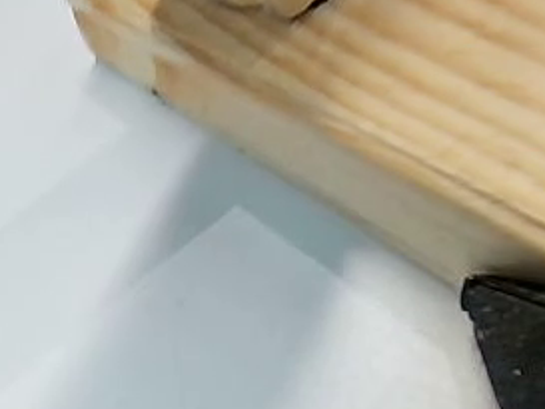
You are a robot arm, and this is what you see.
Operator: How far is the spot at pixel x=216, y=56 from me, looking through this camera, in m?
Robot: It's 0.117 m away.
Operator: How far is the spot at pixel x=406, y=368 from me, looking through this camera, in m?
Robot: It's 0.104 m away.
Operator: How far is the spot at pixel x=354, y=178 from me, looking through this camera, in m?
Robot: It's 0.107 m away.
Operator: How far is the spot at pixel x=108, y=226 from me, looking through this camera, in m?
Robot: It's 0.137 m away.
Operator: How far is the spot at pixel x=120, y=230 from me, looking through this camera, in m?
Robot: It's 0.135 m away.
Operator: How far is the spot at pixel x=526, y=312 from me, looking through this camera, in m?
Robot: It's 0.083 m away.
